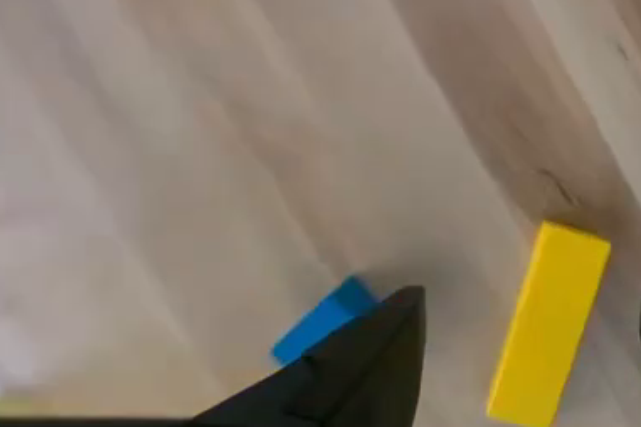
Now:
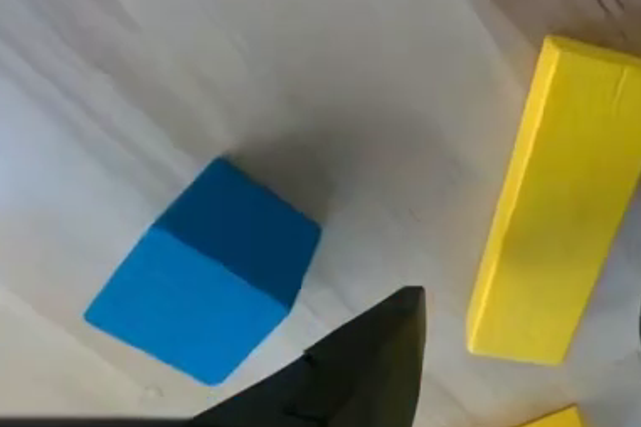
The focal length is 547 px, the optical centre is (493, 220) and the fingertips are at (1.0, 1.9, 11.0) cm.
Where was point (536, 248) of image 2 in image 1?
[535, 342]
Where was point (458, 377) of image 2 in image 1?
out of view
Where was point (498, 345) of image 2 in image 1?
[507, 412]
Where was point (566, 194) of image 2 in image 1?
[552, 310]
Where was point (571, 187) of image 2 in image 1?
[554, 306]
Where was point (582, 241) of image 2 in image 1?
[562, 339]
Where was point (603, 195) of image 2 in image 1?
[572, 313]
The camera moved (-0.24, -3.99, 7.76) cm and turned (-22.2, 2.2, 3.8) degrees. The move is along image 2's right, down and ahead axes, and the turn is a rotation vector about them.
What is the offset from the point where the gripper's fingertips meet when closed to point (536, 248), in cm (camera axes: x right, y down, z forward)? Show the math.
Match in image 1: (535, 342)
Lens distortion: small
Corrected for the turn = (535, 342) rotated by (22.2, -2.2, -3.8) degrees = (514, 125)
Parallax in y = 125 − 248 = -123 px
Pixels from centre = 125 − 220 = -95 px
Depth = (focal length × move down − pixels from centre × move ahead) / parallax = (547 × (-3.99) − (-95) × 7.76) / (-123) = (-2182.53 − (-737.2)) / (-123) = -1445.33 / (-123) = 11.8 cm
Right of the camera = (x − centre x) × depth / focal length = (536 − 493) × 11.8 / 547 = 0.9 cm
Down from the camera = (y − centre y) × depth / focal length = (248 − 220) × 11.8 / 547 = 0.6 cm
Offset = (right, down, depth) − fingertips = (0.9, 0.6, 11.8) − (1.0, 1.9, 11.0) = (-0.1, -1.3, 0.8) cm
Between the fingers? maybe
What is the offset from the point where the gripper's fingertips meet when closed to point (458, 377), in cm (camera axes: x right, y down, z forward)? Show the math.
Match in image 1: out of view, so can't triangulate
Estimated depth ≈ 15.4 cm
Right of the camera = (x − centre x) × depth / focal length = (458 − 493) × 15.4 / 547 = -1.0 cm
Down from the camera = (y − centre y) × depth / focal length = (377 − 220) × 15.4 / 547 = 4.4 cm
Offset = (right, down, depth) − fingertips = (-1.0, 4.4, 15.4) − (1.0, 1.9, 11.0) = (-2.0, 2.5, 4.4) cm
Between the fingers? no
